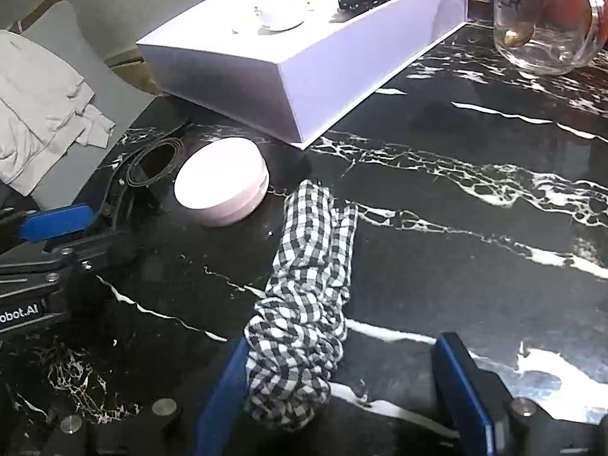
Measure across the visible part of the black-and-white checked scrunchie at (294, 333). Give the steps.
Real size ≈ 3.1 cm
Edge pixels: (264, 295), (344, 319)
Apparent size = √((344 − 264)² + (319 − 295)²) = 84 px
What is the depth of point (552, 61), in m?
0.193
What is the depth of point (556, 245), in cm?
14.0
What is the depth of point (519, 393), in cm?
11.1
